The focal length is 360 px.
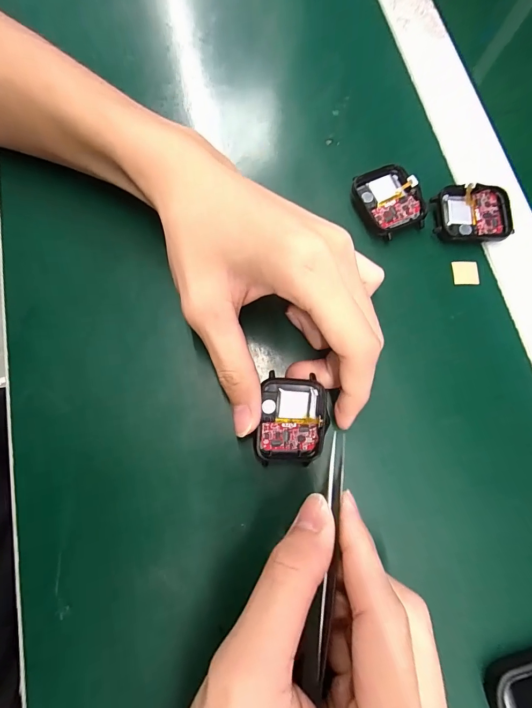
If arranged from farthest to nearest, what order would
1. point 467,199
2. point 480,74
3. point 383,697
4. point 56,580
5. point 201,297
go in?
point 480,74 → point 467,199 → point 56,580 → point 201,297 → point 383,697

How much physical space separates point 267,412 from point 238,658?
0.097 metres

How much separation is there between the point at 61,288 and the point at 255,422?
0.484 feet

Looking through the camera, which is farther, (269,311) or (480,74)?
(480,74)

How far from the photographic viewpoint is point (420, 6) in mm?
271

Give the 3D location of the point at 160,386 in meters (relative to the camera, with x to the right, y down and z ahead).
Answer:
(-0.062, 0.019, 0.209)

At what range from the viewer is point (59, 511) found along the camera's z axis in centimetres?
20.1

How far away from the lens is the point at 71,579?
0.192m

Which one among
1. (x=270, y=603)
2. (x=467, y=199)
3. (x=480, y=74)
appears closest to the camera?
(x=270, y=603)

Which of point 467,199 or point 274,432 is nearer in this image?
point 274,432

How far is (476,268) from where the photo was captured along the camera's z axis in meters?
0.221

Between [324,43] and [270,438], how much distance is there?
787 mm

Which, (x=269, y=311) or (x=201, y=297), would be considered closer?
(x=201, y=297)

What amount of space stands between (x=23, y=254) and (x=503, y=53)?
95.0 centimetres

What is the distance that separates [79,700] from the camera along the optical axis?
0.541 ft

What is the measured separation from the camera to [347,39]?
0.646 metres

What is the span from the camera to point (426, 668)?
4.90 inches

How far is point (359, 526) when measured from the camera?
150 millimetres

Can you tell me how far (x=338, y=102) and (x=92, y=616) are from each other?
92.7cm

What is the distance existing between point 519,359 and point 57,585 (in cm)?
28.9

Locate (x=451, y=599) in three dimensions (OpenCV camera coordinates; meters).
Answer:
(0.100, 0.133, 0.192)

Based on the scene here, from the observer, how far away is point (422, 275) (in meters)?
0.221

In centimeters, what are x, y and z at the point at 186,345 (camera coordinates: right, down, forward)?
(-4.6, -0.5, 20.4)
